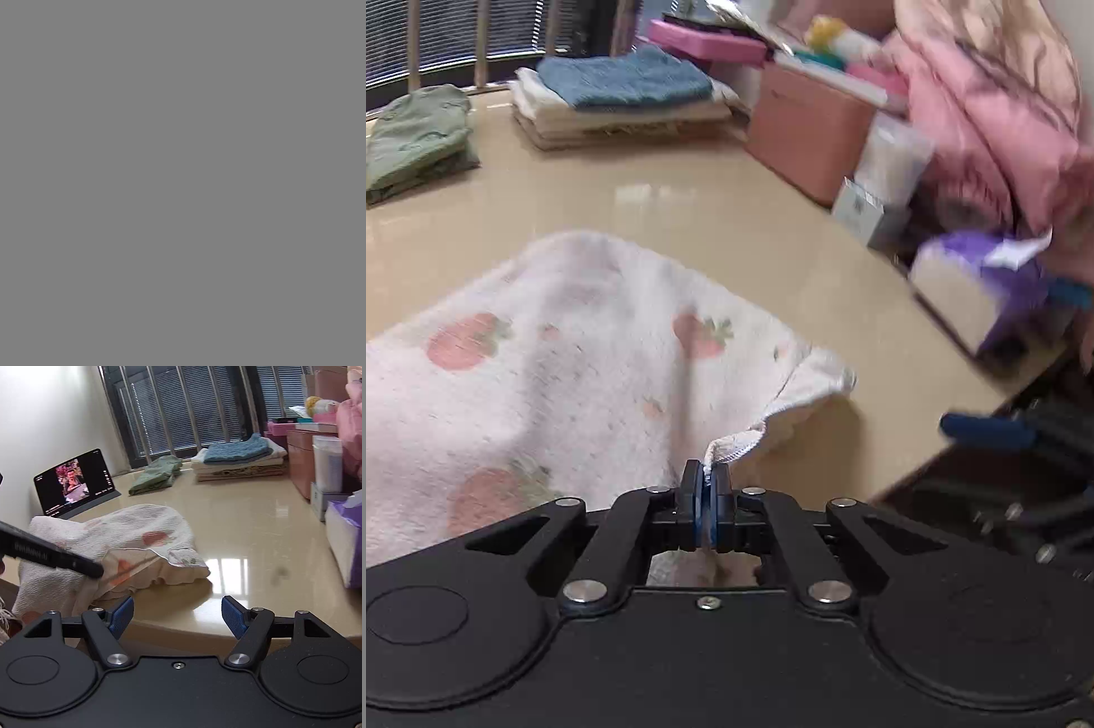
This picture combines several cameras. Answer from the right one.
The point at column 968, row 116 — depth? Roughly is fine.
14 in
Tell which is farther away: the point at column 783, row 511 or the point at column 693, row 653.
The point at column 783, row 511
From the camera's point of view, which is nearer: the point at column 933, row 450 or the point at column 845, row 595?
The point at column 845, row 595
